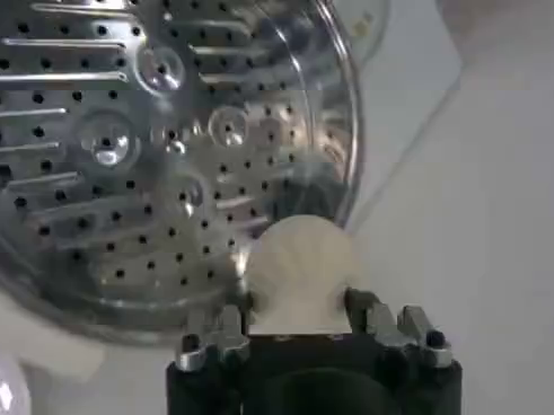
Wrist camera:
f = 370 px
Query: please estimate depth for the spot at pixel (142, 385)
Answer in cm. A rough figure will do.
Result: 45cm, roughly.
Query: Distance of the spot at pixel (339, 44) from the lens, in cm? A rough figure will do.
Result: Roughly 30cm.
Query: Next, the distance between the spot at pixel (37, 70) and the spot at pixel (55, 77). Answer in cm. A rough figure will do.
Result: About 1cm, straight-line.
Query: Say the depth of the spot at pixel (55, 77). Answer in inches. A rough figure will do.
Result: I'd say 10in.
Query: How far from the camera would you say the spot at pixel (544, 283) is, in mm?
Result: Estimated at 406mm.
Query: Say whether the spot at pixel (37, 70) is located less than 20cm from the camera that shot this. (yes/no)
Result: No.
